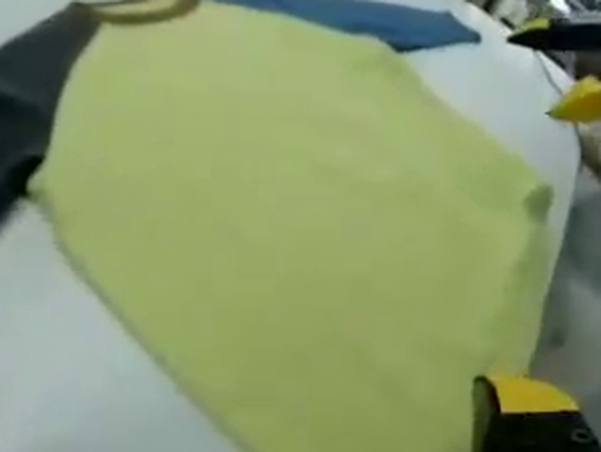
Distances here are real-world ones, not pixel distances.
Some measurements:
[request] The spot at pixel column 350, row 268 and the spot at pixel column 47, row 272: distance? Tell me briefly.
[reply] About 14.8cm apart.
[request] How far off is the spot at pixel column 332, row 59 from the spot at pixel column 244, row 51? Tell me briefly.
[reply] Straight line: 8.2cm.
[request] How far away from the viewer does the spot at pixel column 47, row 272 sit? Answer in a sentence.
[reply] That's 16.4cm.
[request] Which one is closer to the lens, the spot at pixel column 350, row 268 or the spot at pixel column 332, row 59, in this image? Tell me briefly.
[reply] Closer: the spot at pixel column 350, row 268
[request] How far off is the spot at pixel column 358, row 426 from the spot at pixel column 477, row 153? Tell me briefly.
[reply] 24.7cm or so.
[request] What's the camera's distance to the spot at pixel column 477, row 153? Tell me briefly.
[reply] About 33.0cm.
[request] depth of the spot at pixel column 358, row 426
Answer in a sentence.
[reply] The spot at pixel column 358, row 426 sits about 16.9cm away.
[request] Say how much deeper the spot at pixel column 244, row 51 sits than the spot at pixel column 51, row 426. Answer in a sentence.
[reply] That's about 19.8cm.
